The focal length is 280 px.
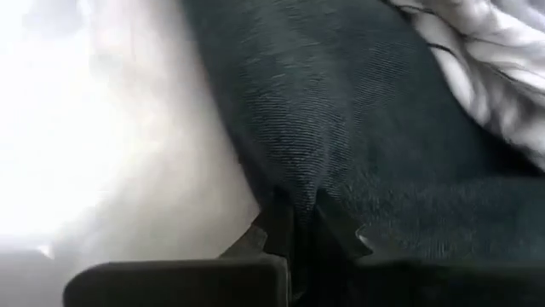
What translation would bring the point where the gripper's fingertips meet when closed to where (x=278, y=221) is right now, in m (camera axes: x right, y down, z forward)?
(-0.009, -0.001, -0.032)

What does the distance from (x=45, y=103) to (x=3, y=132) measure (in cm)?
1.4

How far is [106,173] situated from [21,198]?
0.024 metres

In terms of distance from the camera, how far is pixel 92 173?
94 mm

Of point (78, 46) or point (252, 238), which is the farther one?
point (78, 46)

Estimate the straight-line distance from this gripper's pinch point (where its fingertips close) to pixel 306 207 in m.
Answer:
0.019

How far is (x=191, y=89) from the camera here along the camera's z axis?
114mm

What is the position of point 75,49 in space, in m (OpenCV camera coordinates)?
(-0.073, -0.039, 0.100)

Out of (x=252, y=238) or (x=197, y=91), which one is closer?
(x=252, y=238)

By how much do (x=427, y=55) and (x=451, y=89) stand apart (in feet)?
0.079

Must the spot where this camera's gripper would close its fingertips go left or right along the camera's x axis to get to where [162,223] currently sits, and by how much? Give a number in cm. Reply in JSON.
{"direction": "left", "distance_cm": 5.0}

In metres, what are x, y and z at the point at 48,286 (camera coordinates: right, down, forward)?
(-0.069, 0.039, 0.082)

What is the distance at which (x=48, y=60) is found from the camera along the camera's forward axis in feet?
0.314

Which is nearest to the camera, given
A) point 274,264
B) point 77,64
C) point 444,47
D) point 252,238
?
point 274,264

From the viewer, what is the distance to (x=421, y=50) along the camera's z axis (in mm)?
151

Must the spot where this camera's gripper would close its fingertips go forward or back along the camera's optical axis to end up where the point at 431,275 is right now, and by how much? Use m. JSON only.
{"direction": "back", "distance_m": 0.074}

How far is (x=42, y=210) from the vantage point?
86 millimetres

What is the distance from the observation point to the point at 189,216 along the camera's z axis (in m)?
0.102

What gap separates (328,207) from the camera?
88mm

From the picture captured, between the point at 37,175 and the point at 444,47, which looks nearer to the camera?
the point at 37,175

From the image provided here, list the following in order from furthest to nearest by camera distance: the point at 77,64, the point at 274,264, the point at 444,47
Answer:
the point at 444,47, the point at 77,64, the point at 274,264

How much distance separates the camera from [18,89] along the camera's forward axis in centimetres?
9.0

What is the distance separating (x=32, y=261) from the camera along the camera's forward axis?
82mm

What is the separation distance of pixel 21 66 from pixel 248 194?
0.090 meters

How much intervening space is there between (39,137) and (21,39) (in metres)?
0.035

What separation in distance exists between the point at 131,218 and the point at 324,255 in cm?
6.6

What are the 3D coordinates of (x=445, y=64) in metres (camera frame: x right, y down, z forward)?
(0.096, -0.052, 0.153)
